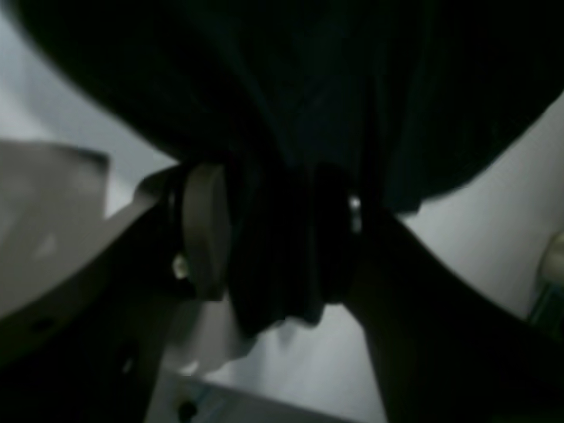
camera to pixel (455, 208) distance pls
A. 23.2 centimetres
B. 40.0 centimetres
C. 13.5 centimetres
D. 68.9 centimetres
A.
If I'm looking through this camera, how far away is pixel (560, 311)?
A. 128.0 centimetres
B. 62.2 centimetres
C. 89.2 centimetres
B.
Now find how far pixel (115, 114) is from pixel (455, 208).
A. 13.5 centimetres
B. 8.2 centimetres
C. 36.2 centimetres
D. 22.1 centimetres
D.
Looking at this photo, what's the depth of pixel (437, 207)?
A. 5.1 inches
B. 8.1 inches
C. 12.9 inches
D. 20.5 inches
B.
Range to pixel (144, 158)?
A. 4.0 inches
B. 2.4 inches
A.
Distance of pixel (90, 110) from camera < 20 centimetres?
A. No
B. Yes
B.
